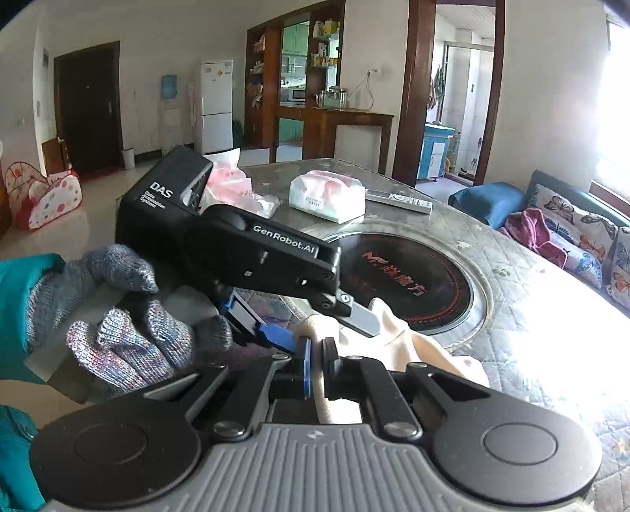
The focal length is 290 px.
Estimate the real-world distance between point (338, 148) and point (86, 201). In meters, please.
about 2.80 m

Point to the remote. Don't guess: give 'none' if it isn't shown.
(398, 199)

